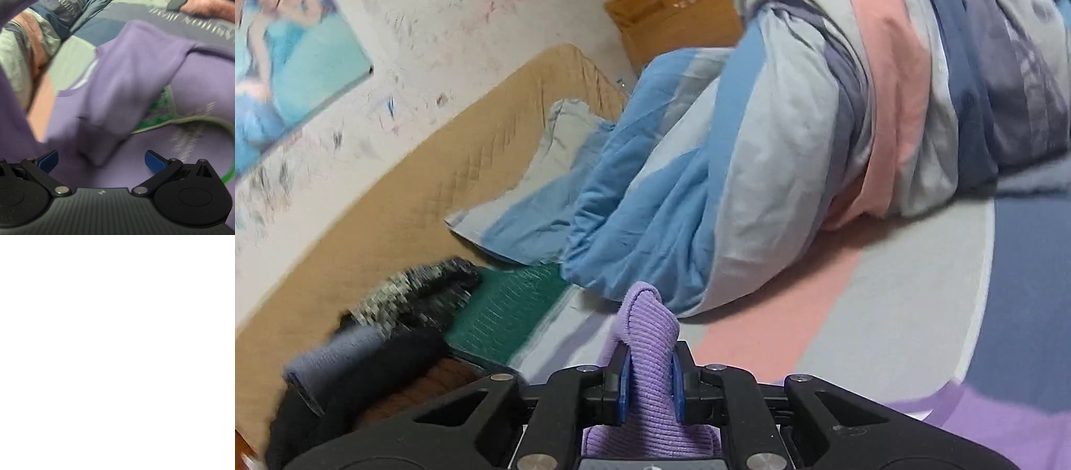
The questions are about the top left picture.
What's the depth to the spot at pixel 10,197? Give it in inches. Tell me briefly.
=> The spot at pixel 10,197 sits 1.6 in from the camera.
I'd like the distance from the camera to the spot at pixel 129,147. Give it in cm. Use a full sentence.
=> Measured from the camera, the spot at pixel 129,147 is 18.5 cm away.
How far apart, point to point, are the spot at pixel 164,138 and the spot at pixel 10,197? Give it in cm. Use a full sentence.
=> The vector from the spot at pixel 164,138 to the spot at pixel 10,197 has a length of 17.2 cm.
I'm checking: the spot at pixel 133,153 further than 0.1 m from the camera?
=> yes
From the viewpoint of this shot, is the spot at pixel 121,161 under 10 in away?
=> yes
